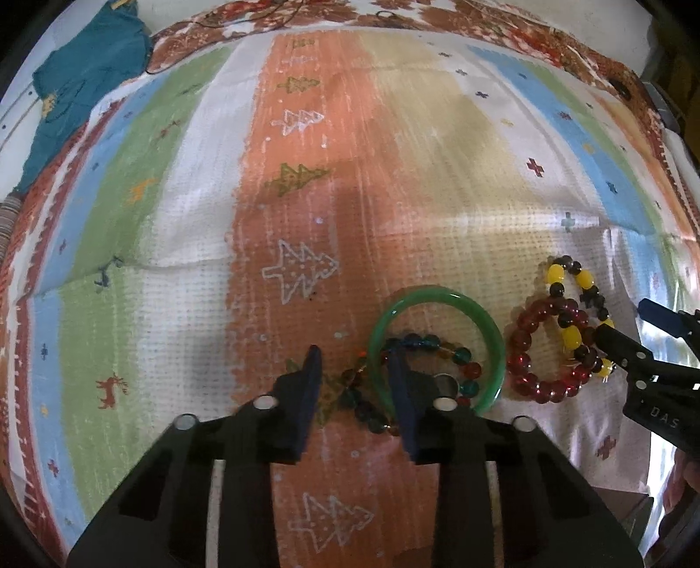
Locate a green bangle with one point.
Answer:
[464,302]

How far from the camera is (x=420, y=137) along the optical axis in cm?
17.7

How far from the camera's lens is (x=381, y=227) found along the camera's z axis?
15.0 centimetres

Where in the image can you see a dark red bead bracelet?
[521, 363]

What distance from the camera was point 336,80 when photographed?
0.206m

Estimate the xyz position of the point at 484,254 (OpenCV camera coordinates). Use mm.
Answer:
(77, -20, 145)

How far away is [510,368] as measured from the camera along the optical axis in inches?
4.88

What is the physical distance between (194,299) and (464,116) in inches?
9.93

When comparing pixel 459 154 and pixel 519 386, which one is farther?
pixel 459 154

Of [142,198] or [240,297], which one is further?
[142,198]

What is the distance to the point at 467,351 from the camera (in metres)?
0.127

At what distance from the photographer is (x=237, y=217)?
151 millimetres

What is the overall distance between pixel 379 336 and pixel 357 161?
115 millimetres

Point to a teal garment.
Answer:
(83, 83)

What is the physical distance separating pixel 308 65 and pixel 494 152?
0.217 m

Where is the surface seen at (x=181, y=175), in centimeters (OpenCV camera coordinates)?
(-13.3, -8.7, 16.2)

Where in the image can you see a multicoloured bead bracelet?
(460, 354)

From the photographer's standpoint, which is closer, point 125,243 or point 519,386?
point 519,386

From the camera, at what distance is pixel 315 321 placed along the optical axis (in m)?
0.134

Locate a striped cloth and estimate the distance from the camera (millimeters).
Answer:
(184, 245), 142 millimeters

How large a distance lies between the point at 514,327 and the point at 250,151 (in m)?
0.212

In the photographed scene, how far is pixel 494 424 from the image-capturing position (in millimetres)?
68
